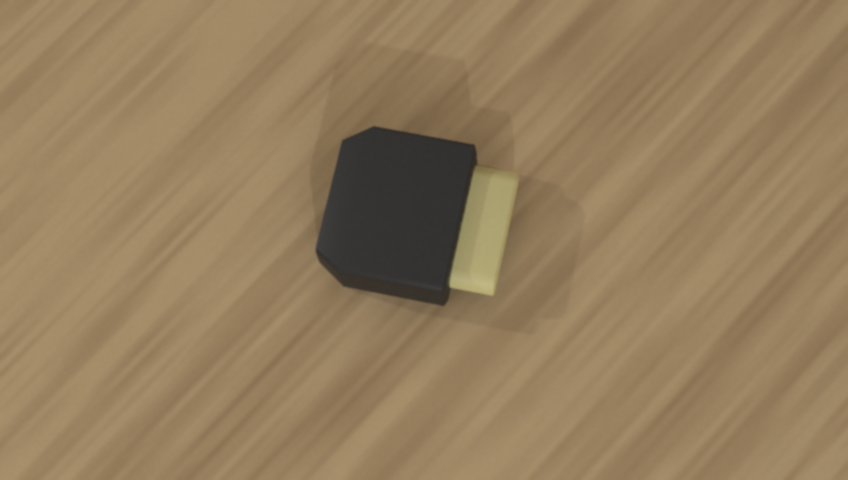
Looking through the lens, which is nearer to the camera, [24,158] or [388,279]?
[388,279]

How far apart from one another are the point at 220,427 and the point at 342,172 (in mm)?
59

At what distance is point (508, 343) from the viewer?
38.2 cm

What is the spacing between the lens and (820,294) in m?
0.382

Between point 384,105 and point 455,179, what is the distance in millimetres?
30

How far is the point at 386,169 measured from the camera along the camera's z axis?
0.383m

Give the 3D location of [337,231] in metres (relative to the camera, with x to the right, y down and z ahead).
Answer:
(-0.018, -0.002, 0.379)

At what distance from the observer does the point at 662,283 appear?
0.384 metres

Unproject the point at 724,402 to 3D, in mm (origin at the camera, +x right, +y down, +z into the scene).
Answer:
(62, 33, 376)

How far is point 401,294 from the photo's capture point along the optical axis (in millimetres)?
382

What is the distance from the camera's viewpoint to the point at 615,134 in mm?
395

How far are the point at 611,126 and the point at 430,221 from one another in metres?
0.048

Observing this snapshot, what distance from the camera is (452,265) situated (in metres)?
0.378

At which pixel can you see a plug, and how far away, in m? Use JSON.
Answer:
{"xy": [414, 217], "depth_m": 0.379}

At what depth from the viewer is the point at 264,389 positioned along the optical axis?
0.382 meters

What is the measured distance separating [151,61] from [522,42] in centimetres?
8.2
